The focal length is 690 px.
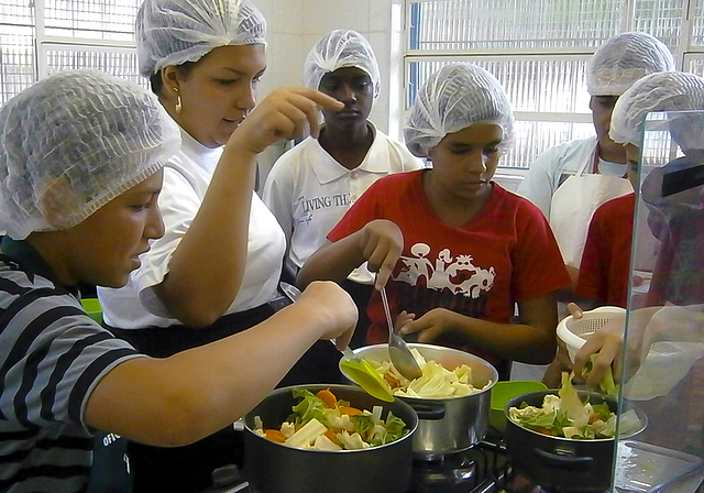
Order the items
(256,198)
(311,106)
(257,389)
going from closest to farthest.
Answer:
(257,389)
(311,106)
(256,198)

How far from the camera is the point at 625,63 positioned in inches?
68.7

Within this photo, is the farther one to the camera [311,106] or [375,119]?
[375,119]

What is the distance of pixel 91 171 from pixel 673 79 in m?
1.07

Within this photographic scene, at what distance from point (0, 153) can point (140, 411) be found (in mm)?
366

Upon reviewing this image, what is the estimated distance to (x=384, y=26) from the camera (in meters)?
2.85

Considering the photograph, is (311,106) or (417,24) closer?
(311,106)

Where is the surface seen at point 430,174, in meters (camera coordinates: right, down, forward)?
(0.16, -0.15, 1.43)

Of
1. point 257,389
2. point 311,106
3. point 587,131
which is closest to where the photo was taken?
point 257,389

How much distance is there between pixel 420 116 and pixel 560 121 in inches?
57.5

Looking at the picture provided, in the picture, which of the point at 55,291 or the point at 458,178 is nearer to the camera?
the point at 55,291

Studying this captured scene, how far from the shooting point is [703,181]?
708 mm

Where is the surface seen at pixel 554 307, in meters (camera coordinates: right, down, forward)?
(0.38, 0.11, 1.29)

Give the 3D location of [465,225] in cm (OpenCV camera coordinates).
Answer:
(22, -4, 133)

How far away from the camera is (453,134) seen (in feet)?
4.48

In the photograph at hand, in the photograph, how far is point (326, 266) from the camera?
1333 mm

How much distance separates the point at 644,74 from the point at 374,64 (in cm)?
77

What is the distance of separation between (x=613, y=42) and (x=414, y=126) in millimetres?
703

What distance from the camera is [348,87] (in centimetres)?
200

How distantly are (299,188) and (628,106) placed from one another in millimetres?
950

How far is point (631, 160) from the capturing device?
1.27 m

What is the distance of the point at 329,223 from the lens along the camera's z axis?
1914 mm

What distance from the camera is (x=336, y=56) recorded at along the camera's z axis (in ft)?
6.64
